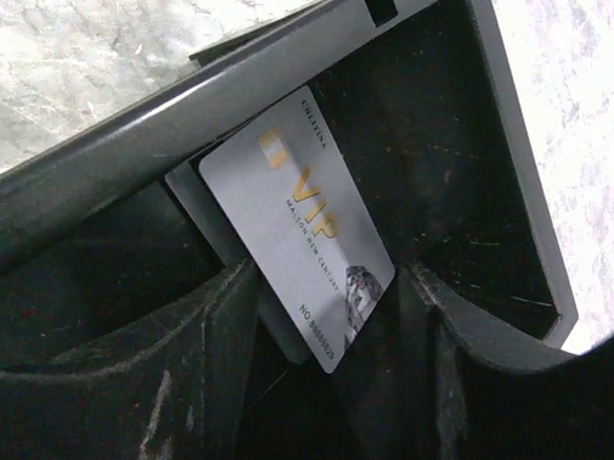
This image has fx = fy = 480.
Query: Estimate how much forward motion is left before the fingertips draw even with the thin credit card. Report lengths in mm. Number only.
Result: 24
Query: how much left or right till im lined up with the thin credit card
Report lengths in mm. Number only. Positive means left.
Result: 18
